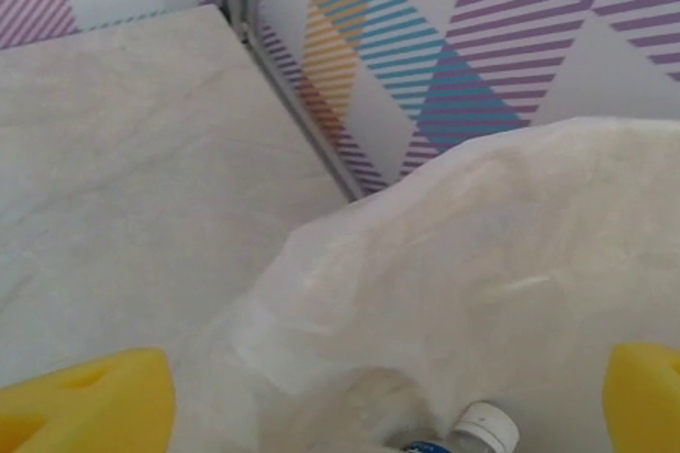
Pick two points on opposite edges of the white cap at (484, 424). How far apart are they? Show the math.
Real span ~ 2.7 cm
Endpoints: (465, 411), (515, 446)
Span in pixels = sqrt((515 - 465)**2 + (446 - 411)**2) = 61 px
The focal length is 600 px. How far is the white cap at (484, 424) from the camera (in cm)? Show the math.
Depth = focal length * real span / span in pixels = 600 * 2.7 / 61 = 26.6 cm
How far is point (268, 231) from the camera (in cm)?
46.9
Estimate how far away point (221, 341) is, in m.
0.105
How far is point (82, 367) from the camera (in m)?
0.083
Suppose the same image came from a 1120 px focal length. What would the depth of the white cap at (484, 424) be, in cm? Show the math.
Depth = focal length * real span / span in pixels = 1120 * 2.7 / 61 = 49.6 cm
